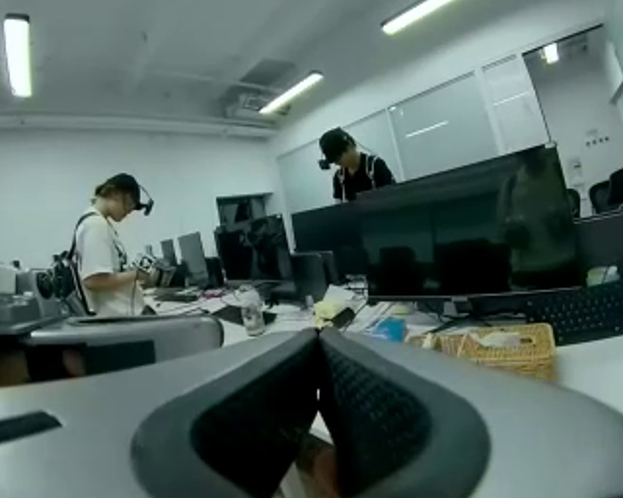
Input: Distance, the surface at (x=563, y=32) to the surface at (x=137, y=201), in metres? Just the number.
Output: 3.682
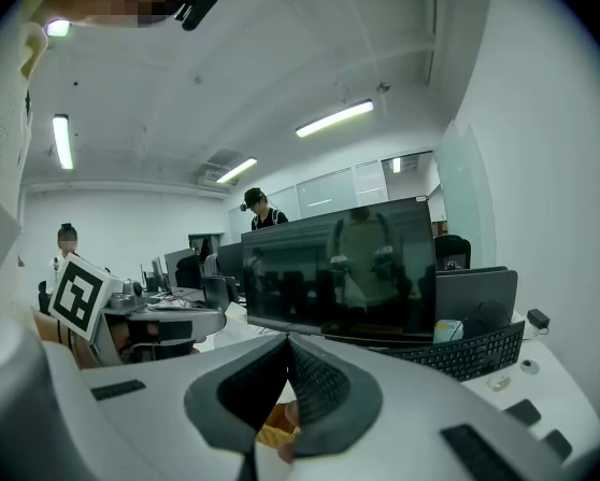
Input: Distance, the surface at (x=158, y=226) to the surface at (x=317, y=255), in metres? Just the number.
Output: 4.286
